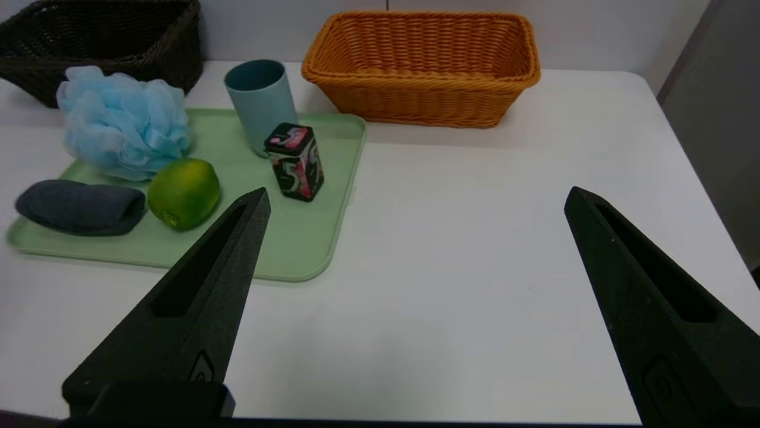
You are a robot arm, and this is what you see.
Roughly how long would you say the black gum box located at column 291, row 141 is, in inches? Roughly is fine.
~3 inches

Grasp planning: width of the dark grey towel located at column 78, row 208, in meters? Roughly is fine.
~0.06 meters

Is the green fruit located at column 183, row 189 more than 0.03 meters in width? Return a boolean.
true

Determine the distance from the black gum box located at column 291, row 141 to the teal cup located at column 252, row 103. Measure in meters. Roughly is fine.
~0.07 meters

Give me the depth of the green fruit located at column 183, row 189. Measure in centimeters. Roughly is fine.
~39 centimeters

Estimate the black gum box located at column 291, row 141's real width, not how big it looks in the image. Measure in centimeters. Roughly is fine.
~5 centimeters

